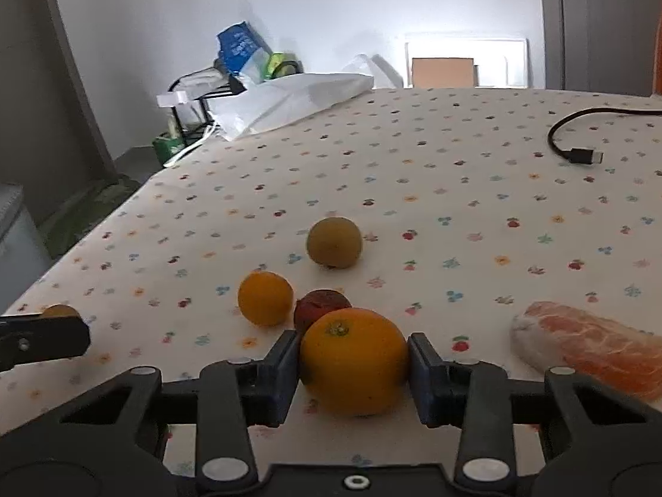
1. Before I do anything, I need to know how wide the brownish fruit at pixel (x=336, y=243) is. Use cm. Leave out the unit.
2.8
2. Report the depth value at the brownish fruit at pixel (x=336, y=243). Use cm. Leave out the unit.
22.0
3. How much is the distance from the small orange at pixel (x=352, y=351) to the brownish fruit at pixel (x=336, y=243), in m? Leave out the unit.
0.106
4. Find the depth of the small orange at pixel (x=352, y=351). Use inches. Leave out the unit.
4.7
